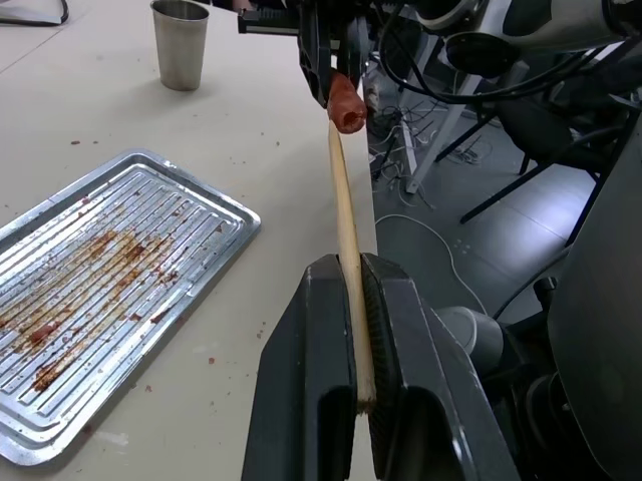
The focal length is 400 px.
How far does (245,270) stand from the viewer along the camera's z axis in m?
0.30

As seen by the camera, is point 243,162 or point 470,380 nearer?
point 470,380

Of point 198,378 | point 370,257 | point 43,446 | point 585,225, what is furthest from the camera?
point 585,225

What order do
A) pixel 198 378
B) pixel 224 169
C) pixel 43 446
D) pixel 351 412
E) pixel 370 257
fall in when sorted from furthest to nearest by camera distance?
1. pixel 224 169
2. pixel 198 378
3. pixel 43 446
4. pixel 370 257
5. pixel 351 412

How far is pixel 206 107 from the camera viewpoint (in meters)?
0.44

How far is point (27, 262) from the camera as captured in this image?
0.26m

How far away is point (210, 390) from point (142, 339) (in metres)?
0.05

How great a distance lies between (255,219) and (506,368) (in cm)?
31.9

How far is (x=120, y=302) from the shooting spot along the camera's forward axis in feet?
0.84

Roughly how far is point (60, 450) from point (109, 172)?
0.718 feet

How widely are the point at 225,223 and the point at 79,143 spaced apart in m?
0.16

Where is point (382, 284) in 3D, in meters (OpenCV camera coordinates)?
(0.012, 0.008, 0.078)

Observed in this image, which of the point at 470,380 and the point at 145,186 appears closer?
the point at 470,380

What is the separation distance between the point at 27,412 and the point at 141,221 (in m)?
0.15

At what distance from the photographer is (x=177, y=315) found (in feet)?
0.84

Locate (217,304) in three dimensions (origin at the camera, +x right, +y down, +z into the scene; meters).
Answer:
(-0.071, 0.042, 0.274)

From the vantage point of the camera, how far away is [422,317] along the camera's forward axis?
71mm

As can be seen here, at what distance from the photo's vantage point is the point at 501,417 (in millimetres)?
364

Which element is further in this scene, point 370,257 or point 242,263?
point 242,263

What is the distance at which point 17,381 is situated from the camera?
21.0cm

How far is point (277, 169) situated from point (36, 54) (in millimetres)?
306

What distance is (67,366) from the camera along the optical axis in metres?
0.22

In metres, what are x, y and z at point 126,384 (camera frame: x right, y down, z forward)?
(-0.108, 0.079, 0.220)
